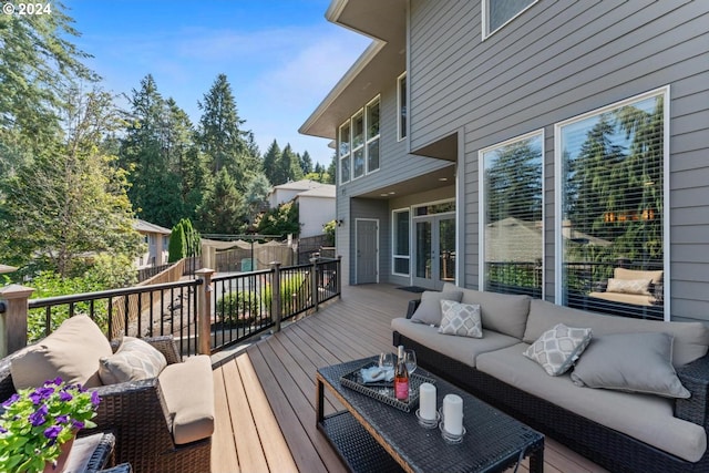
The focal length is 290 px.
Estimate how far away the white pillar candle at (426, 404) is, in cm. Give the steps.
Edges: (427, 382), (427, 421)
Physical size ≈ 20.8 cm
Apparent size = 421 - 382 = 39 px
Distance = focal length × physical size / apparent size = 290 × 20.8 / 39 = 154.7 cm
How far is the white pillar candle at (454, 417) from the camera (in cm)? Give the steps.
Edges: (452, 394), (452, 435)
Physical size ≈ 20.3 cm
Apparent size = 435 - 394 = 41 px
Distance = focal length × physical size / apparent size = 290 × 20.3 / 41 = 143.6 cm
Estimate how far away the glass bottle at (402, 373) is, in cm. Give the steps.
Edges: (401, 345), (401, 400)
Physical size ≈ 33.0 cm
Apparent size = 400 - 345 = 55 px
Distance = focal length × physical size / apparent size = 290 × 33.0 / 55 = 174.0 cm
